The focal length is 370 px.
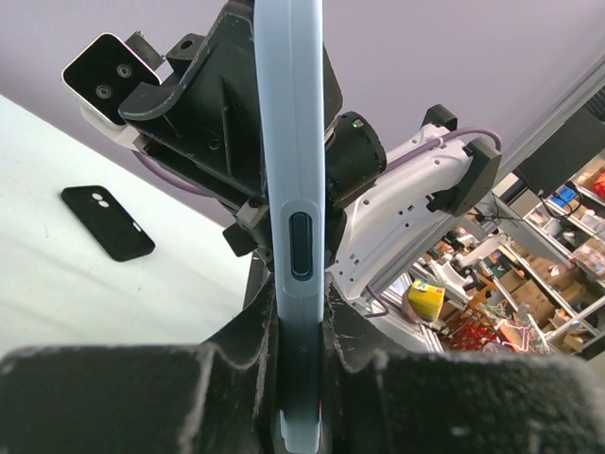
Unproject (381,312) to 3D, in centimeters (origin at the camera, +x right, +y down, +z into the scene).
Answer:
(19.4, 21.3, 95.0)

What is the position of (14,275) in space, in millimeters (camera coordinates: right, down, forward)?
(-331, 52, 415)

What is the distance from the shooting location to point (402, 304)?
1.051 meters

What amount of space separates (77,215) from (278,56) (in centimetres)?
57.9

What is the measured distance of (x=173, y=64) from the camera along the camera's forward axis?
203mm

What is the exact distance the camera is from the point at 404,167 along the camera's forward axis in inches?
14.40

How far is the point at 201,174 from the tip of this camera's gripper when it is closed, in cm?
8.2

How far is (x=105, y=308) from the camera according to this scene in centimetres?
45.9

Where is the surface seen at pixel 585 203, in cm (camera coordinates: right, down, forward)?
(304.7, -28.0, 397.9)

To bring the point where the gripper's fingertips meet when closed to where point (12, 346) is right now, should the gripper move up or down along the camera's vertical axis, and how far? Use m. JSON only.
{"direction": "down", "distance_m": 0.098}

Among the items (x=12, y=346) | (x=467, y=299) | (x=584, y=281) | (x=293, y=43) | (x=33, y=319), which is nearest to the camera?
(x=293, y=43)

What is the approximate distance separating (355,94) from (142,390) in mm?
760

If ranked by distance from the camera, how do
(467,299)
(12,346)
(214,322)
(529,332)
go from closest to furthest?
(12,346)
(214,322)
(467,299)
(529,332)

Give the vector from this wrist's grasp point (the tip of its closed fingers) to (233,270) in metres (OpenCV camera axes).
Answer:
(-0.135, 0.058, 0.542)

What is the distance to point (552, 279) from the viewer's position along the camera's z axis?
389.3 centimetres

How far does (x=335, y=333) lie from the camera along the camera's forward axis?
0.082 m

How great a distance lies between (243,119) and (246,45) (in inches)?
1.54

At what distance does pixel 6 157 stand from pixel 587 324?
4.529 metres

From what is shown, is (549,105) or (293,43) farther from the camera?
(549,105)

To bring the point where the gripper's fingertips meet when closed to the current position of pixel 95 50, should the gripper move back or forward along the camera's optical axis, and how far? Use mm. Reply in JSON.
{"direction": "forward", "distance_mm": 58}

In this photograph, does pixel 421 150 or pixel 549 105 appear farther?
pixel 549 105

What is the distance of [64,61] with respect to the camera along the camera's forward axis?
0.677m

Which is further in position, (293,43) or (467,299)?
(467,299)

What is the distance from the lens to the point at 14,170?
528 millimetres

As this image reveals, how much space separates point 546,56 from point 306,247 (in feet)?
2.816

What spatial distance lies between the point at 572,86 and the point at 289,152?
35.41 inches

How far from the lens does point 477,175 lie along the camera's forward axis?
0.402 m
